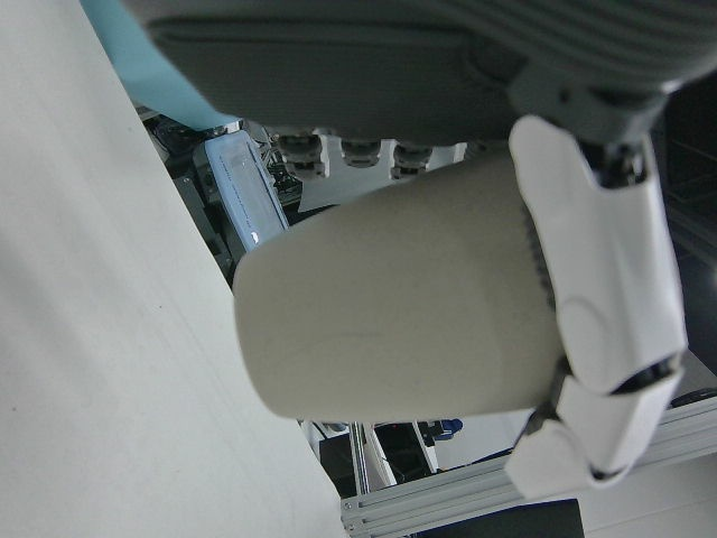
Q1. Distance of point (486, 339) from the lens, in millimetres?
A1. 104

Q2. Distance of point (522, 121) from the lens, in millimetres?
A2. 76

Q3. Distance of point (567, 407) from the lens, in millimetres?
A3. 93

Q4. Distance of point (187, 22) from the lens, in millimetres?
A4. 73

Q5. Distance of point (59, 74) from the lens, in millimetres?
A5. 362

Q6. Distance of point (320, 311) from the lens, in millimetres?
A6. 118

